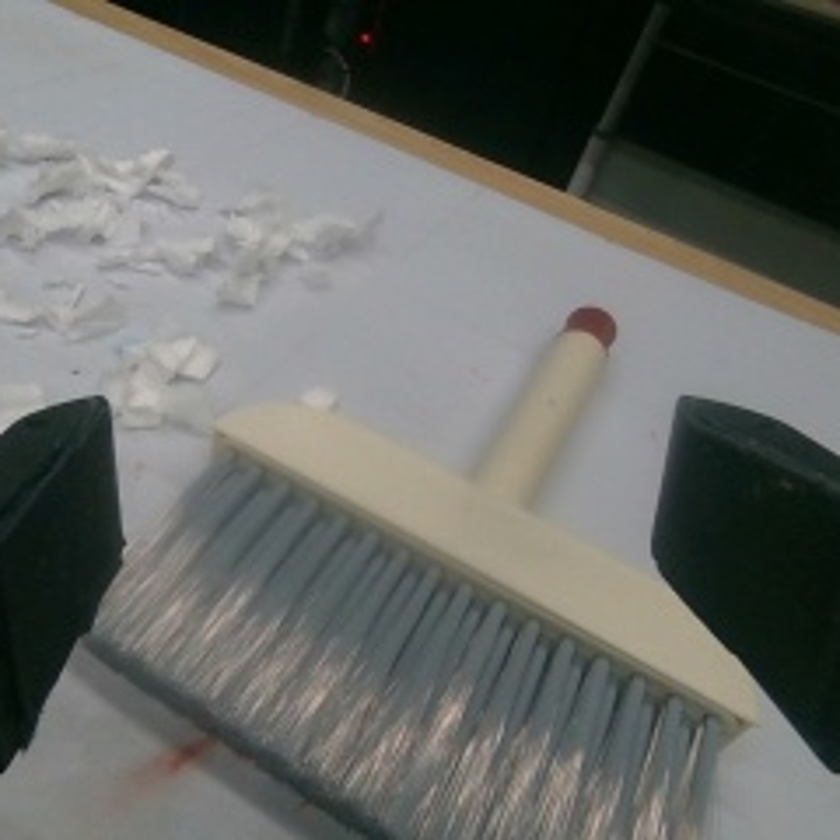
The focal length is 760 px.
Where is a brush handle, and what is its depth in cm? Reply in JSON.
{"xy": [523, 453], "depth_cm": 26.9}
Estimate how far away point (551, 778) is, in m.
0.177
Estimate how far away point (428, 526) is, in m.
0.221
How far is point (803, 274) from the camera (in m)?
1.525
